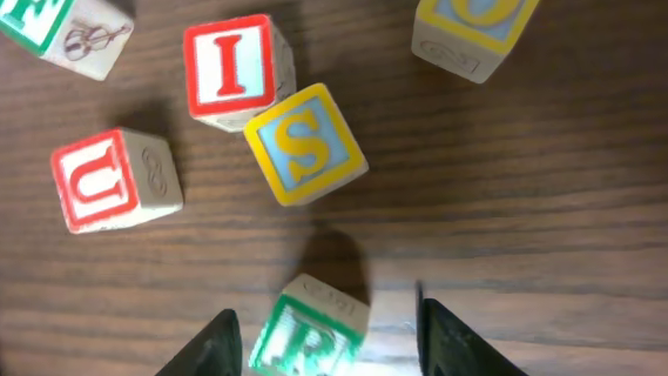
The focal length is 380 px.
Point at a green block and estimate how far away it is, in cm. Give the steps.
Location: (309, 342)
Edge pixels: (270, 317), (353, 360)
Size in the image = sqrt((353 - 270)**2 + (360 - 317)**2) = 93 px
True size ~ 2.9 cm
Depth = focal length * true size / size in the image = 380 * 2.9 / 93 = 11.8 cm
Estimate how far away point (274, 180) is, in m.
0.121
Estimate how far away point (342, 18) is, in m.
0.147
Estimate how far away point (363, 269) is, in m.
0.146
